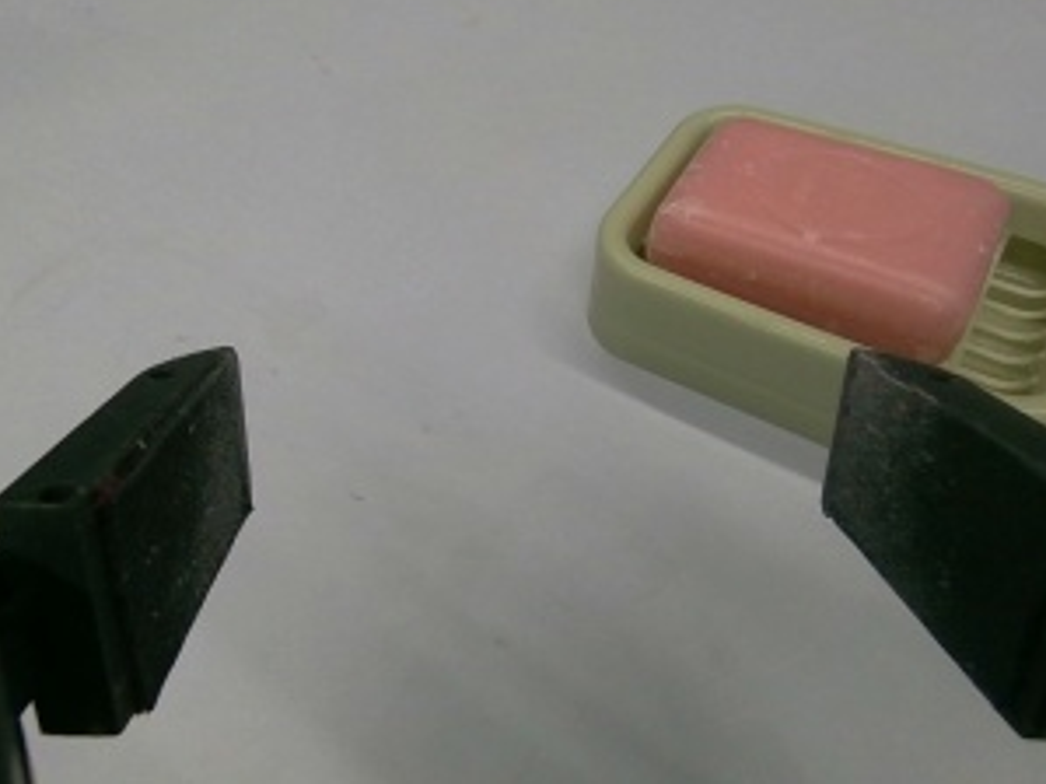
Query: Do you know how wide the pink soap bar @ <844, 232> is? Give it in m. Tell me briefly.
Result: It's about 0.073 m across.
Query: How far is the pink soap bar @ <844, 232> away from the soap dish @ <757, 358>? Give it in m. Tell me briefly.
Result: roughly 0.036 m
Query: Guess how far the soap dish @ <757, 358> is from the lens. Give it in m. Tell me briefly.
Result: Around 0.191 m.
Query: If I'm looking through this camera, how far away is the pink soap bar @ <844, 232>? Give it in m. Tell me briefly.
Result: It's 0.183 m away.
